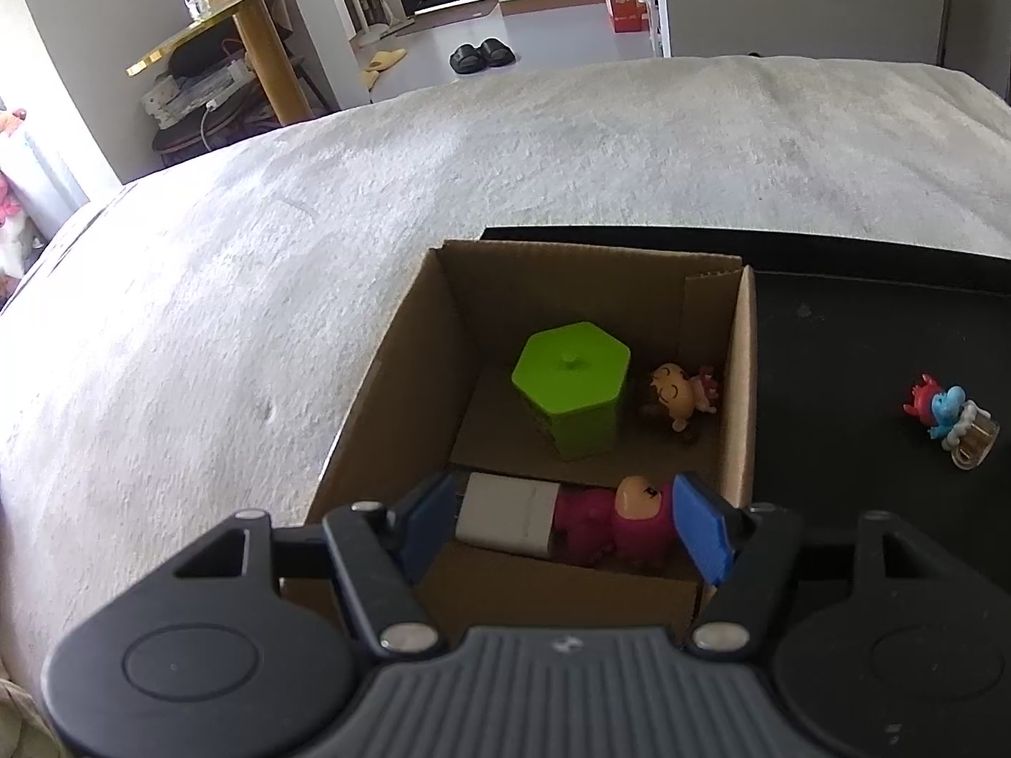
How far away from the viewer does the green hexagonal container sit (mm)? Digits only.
243
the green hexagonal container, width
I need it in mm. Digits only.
53
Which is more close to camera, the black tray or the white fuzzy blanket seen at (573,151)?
black tray
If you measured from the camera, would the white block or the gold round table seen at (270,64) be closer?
white block
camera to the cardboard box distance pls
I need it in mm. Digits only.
236
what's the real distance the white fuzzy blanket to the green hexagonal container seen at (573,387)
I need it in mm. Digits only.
341
